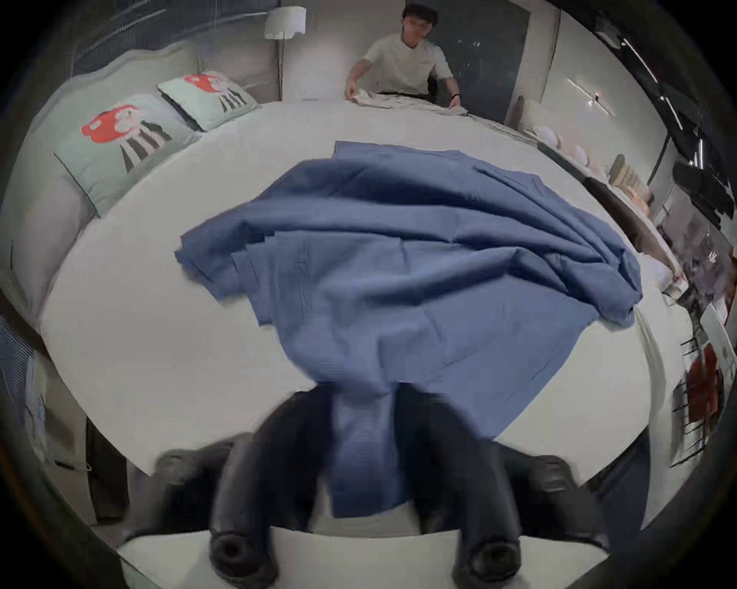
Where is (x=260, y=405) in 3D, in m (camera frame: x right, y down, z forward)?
(-0.063, 0.064, 0.106)

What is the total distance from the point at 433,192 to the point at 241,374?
0.208 metres

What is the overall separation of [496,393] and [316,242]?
0.161 meters

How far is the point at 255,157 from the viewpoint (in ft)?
0.946

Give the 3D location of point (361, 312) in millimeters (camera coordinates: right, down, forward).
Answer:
(-5, 11, 133)

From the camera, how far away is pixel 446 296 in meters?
0.149

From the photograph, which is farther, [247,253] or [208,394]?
[247,253]

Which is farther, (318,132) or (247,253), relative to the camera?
(318,132)

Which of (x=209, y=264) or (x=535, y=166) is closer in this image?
(x=209, y=264)

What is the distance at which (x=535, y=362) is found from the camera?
0.128 meters

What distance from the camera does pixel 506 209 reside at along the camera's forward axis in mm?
178

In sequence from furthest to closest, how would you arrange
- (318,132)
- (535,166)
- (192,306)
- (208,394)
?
(535,166)
(318,132)
(192,306)
(208,394)

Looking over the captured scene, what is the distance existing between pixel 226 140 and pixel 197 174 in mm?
230

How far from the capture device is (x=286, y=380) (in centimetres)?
11.5

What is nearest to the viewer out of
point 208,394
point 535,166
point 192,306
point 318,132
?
point 208,394

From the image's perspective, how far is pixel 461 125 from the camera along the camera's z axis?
594 mm

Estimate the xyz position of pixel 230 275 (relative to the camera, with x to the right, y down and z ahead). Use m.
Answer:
(-0.109, -0.015, 0.149)

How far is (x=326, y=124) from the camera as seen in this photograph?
1.379 feet

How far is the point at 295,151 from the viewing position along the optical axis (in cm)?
29.9

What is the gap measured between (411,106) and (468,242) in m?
0.966

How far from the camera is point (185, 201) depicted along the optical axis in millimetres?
217

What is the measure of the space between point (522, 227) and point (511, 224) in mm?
12

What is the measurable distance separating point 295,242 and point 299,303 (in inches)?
1.74
